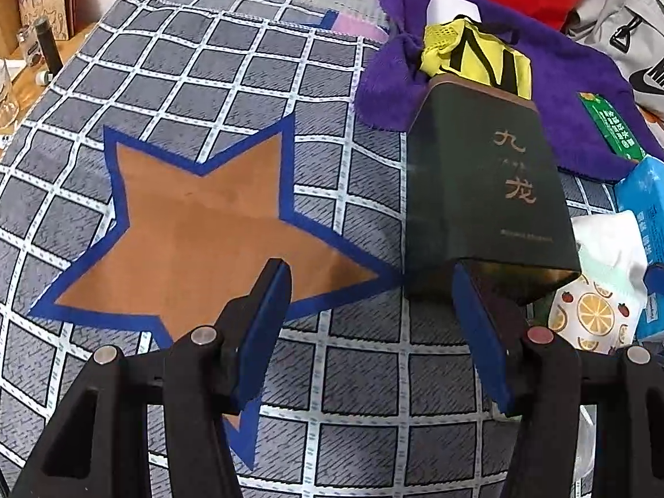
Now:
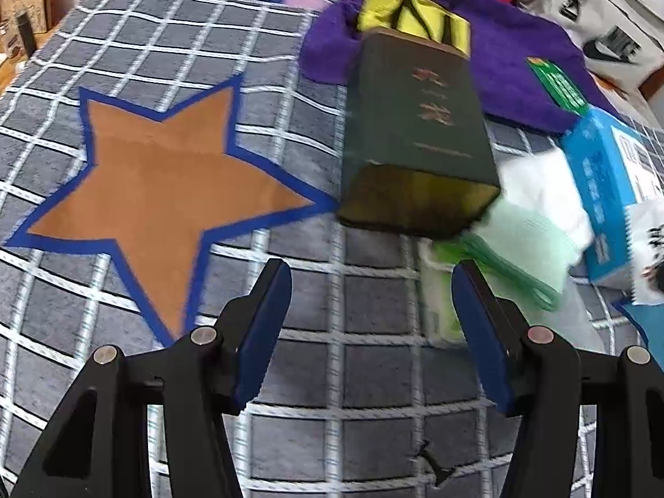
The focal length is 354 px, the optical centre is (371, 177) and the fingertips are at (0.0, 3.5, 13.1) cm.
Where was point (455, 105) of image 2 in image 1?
[534, 174]
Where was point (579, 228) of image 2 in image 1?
[636, 295]
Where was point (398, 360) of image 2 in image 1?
[462, 436]
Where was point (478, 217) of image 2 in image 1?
[547, 294]
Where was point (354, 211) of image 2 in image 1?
[420, 283]
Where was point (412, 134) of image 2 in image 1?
[495, 215]
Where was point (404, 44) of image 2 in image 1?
[477, 97]
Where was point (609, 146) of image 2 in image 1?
out of view
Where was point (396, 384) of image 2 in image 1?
[458, 459]
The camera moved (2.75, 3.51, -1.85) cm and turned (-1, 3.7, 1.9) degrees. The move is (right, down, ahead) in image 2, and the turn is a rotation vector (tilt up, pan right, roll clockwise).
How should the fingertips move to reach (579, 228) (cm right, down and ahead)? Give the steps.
Match in image 1: (636, 295)
Lens distortion: too large to triangulate
Depth: about 20.7 cm
Right of the camera: about 14.0 cm
Down from the camera: about 3.4 cm
From the fingertips = (right, down, depth) - fingertips = (14.0, 3.4, 20.7) - (0.0, 3.5, 13.1) = (14.0, -0.1, 7.6) cm
Is that point where the fingertips would close? no
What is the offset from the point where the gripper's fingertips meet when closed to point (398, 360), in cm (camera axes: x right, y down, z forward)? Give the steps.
Match in image 1: (462, 436)
Lens distortion: too large to triangulate
Depth: about 16.5 cm
Right of the camera: about 1.4 cm
Down from the camera: about 9.4 cm
From the fingertips = (right, down, depth) - fingertips = (1.4, 9.4, 16.5) - (0.0, 3.5, 13.1) = (1.4, 5.9, 3.4) cm
Is that point where the fingertips would close? no
